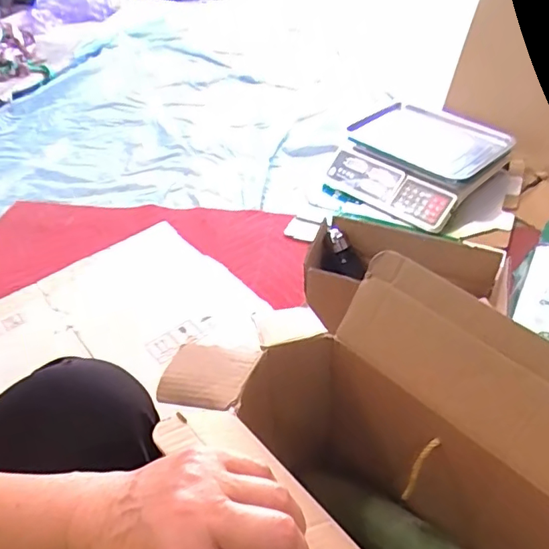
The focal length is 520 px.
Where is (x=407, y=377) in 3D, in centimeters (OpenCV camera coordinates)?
(10.8, 8.4, 42.5)

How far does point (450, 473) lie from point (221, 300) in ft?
2.045

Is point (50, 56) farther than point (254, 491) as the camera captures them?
Yes

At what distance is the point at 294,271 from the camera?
43.71 inches

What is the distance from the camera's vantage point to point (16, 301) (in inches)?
40.40

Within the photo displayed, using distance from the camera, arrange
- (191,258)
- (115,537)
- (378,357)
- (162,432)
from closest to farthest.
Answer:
(115,537), (162,432), (378,357), (191,258)

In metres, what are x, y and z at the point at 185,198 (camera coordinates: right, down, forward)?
(-0.228, -0.194, 1.335)

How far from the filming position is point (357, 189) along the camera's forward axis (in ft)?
4.175

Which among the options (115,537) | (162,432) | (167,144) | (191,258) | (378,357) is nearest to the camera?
(115,537)

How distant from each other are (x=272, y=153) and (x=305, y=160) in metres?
0.129

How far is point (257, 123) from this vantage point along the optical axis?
1617mm

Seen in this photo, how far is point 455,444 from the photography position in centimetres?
41.6

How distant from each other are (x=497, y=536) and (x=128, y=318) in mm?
753

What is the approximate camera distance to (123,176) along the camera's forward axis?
142.1cm

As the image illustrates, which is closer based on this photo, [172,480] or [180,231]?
[172,480]

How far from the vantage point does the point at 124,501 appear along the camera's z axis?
26.1cm

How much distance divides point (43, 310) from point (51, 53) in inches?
61.09

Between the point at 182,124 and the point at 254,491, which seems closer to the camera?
the point at 254,491

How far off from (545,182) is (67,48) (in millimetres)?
1859

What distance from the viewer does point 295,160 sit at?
143.3cm

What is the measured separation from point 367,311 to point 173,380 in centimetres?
18.0

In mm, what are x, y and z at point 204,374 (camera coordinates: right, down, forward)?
(-60, 86, 451)

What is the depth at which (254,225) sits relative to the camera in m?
1.181
